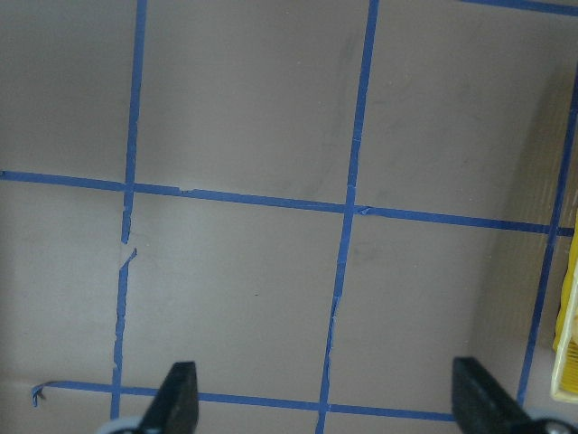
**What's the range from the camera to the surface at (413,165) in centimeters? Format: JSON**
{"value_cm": 46.9}

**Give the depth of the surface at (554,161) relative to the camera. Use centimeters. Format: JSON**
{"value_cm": 47.2}

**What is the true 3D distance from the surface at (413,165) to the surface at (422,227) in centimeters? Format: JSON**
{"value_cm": 7.2}

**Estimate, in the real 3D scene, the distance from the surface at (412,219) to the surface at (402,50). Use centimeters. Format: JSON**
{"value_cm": 18.5}

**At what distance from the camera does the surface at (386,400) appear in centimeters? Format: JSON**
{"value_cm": 50.3}

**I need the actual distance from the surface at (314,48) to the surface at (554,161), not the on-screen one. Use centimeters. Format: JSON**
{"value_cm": 29.8}

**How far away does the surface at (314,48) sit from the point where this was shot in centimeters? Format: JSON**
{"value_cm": 45.1}

